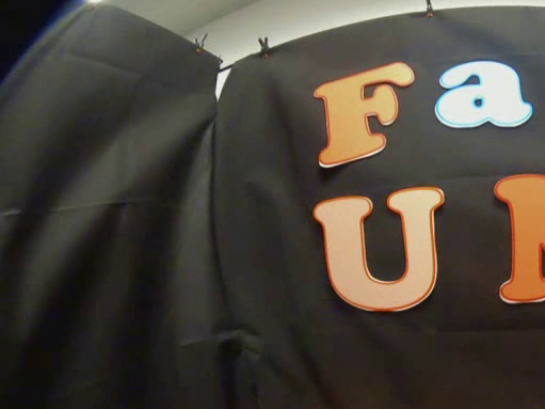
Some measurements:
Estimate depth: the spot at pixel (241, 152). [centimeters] 108.0 centimeters
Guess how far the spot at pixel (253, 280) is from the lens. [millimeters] 973 millimeters
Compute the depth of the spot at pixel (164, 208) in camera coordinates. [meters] 0.960 meters
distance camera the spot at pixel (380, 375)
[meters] 0.736 meters
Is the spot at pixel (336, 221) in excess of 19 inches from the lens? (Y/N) Y
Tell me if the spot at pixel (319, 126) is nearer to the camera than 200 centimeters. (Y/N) Y
